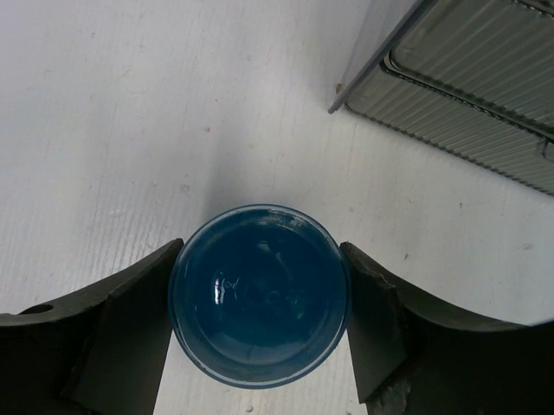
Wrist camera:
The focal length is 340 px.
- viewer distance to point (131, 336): 0.094m
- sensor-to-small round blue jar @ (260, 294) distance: 0.118m
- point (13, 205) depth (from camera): 0.170m
